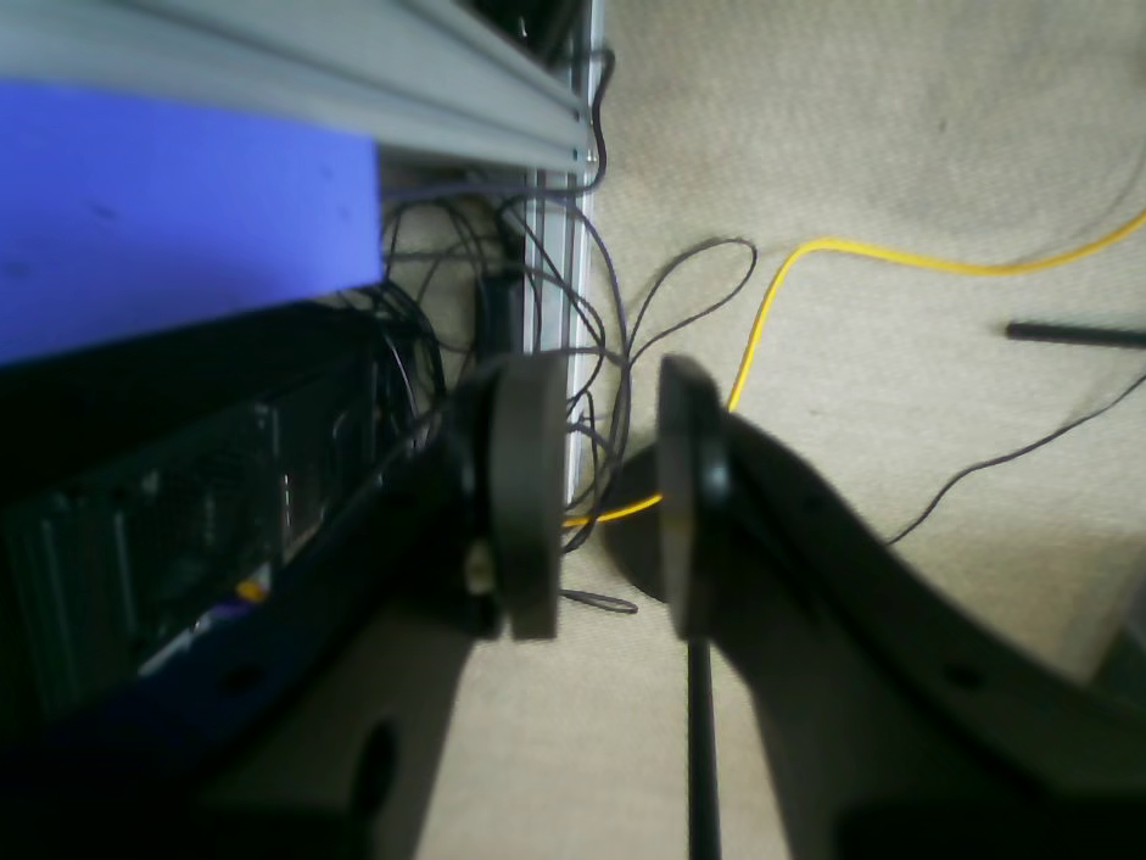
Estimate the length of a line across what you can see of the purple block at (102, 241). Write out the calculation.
Real size ~ 4.1 cm
Opposite edges: (102, 91), (102, 341)
Size in the image = 341 - 91 = 250 px
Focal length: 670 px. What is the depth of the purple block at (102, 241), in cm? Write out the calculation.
Distance = focal length * real size / size in the image = 670 * 4.1 / 250 = 11.0 cm
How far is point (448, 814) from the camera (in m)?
1.06
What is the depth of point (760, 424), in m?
0.78
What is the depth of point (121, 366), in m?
0.52
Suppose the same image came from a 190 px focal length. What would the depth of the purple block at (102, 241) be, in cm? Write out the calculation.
Distance = focal length * real size / size in the image = 190 * 4.1 / 250 = 3.1 cm
